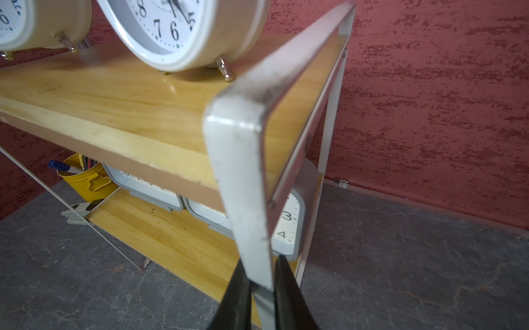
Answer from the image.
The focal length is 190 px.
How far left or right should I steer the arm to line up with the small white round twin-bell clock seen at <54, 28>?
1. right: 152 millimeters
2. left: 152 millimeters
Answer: 2.
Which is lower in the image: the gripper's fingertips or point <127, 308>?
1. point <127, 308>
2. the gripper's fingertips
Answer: 1.
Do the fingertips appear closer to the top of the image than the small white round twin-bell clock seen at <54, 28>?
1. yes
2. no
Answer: 2.
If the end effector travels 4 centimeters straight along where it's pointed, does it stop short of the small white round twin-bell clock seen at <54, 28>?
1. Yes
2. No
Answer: 1.
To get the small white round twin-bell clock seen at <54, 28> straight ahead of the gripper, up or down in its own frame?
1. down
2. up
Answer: 2.
